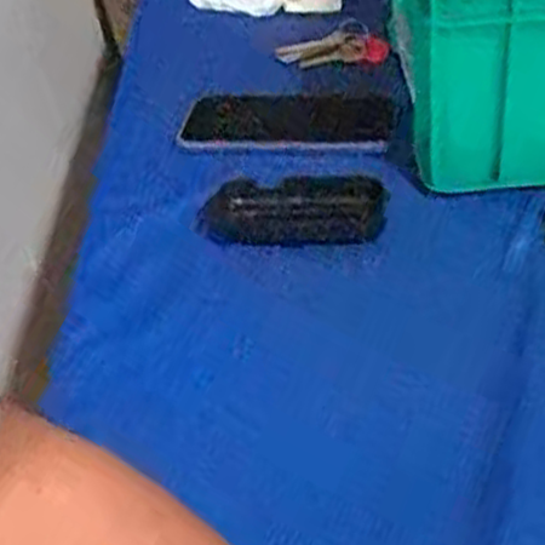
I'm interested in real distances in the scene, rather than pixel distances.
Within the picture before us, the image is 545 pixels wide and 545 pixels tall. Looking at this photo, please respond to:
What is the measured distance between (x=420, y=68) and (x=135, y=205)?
9.31 inches

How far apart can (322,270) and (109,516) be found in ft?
0.99

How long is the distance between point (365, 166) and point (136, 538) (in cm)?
36.6

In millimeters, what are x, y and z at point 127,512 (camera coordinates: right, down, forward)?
(-55, 92, 346)

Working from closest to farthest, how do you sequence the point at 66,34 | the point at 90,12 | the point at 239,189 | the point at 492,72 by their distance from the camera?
the point at 492,72 < the point at 239,189 < the point at 66,34 < the point at 90,12

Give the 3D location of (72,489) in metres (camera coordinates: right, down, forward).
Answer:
(-0.077, 0.083, 0.348)

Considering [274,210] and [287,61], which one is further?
[287,61]

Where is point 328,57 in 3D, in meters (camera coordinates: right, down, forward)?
(0.049, -0.185, 0.791)

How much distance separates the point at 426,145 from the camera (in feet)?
2.21

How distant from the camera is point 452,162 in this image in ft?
2.17

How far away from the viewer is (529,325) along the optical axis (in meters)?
0.59

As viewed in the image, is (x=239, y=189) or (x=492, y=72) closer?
(x=492, y=72)

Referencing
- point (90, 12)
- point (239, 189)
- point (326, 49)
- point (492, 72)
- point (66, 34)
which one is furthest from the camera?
point (90, 12)

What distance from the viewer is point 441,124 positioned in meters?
0.64

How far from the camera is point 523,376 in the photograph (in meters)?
0.59

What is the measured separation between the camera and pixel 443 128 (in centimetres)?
63.9

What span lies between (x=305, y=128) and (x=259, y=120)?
5.1 cm

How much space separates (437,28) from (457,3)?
1.8 centimetres

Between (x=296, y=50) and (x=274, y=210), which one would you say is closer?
(x=274, y=210)

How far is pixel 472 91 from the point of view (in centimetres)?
59.5

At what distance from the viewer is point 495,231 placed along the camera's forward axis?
1.942 ft

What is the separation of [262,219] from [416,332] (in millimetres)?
131

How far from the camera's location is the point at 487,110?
603mm
